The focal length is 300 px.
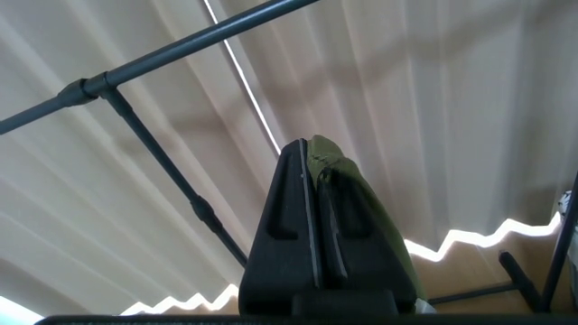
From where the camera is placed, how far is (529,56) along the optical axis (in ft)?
2.183

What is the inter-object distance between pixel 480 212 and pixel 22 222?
1573 millimetres

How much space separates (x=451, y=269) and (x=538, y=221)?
33.7cm

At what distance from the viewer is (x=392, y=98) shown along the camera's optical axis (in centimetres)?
72.9

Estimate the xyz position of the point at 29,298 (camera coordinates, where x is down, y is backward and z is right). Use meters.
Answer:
(0.592, -1.256, -1.101)

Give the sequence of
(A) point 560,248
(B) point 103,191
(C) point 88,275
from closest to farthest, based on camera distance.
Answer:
(A) point 560,248 < (B) point 103,191 < (C) point 88,275

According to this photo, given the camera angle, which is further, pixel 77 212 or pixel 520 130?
pixel 77 212

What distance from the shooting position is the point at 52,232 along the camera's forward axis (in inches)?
41.02

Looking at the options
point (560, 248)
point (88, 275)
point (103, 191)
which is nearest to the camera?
point (560, 248)

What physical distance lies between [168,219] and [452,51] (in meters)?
0.977

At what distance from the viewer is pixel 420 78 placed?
2.271ft

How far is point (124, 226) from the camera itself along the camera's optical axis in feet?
3.301

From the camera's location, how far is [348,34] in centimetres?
63.2

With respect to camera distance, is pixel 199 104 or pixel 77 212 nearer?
pixel 199 104

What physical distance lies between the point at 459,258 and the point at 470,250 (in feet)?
0.175

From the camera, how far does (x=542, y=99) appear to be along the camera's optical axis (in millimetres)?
736

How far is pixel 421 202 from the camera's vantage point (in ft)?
3.167

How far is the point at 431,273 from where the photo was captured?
1097 mm

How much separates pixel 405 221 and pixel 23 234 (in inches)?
53.42

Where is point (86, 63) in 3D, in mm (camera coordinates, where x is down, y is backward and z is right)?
(-214, -647, -441)

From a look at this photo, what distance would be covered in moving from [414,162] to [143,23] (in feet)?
2.532

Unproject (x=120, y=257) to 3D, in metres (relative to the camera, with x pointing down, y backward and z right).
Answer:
(0.380, -1.146, -0.648)
